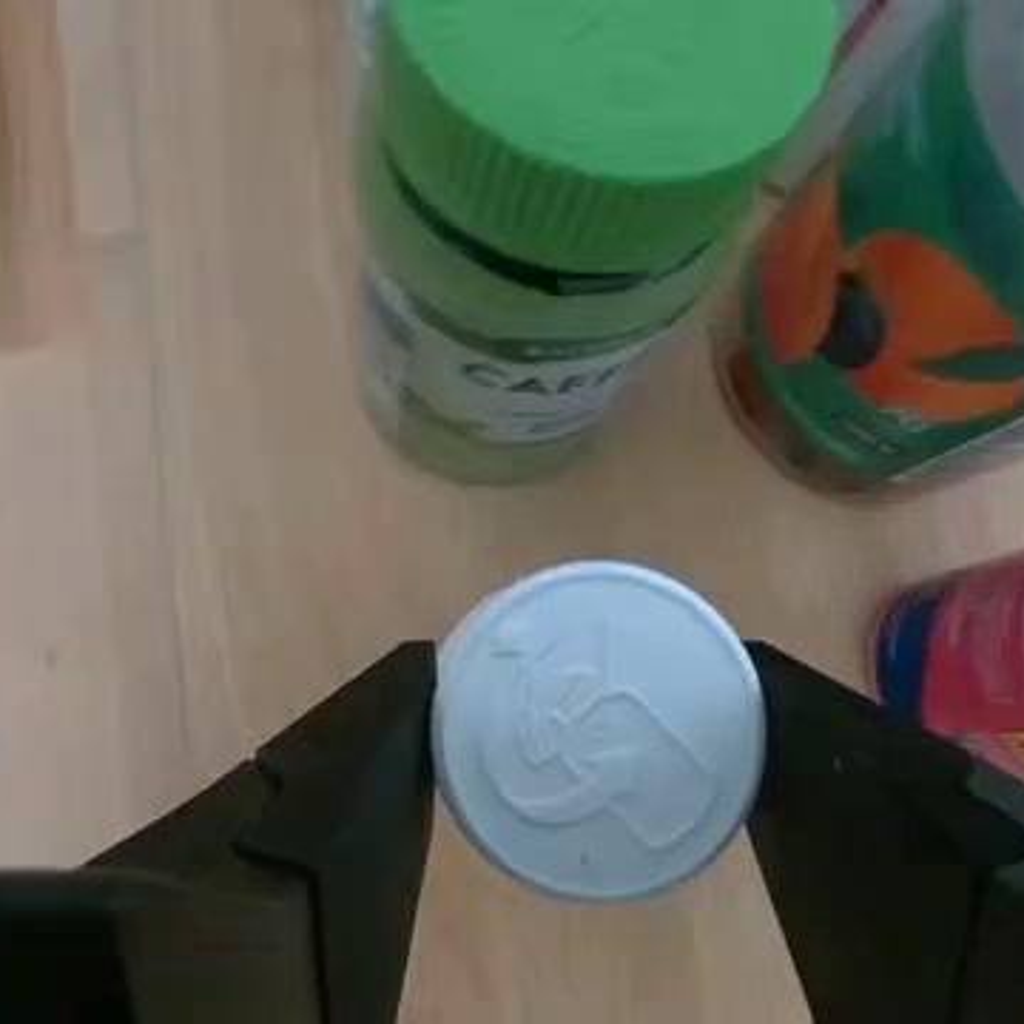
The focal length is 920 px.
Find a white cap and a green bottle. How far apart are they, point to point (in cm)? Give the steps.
White cap: at (598, 721), depth ≈ 9.8 cm
Green bottle: at (578, 123), depth ≈ 8.5 cm
Gap across the image ≈ 5.8 cm
Depth gap = 9.8 − 8.5 = 1.3 cm
Straight-line distance = √(gap across the image² + depth gap²) = √(5.8² + 1.3²) = 5.9 cm
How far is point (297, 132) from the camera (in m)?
0.188
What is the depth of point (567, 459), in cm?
17.3
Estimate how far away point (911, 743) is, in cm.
7.7
